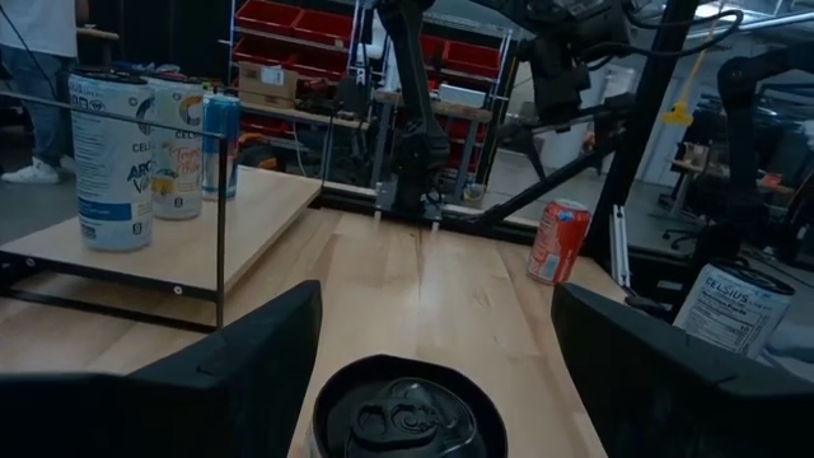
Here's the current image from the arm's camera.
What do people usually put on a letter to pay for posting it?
A postage stamp
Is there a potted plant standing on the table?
No, there isn't.
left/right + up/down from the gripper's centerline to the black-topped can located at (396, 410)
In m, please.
In the wrist camera view, aligning the jaws with the black-topped can located at (396, 410) takes a move of 0.014 m left and 0.031 m down.
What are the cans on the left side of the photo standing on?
A raised wooden shelf
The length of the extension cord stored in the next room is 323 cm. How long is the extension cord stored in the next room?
The extension cord is 323 cm long.
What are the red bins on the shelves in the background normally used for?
They are normally used for storing and sorting parts or small items.
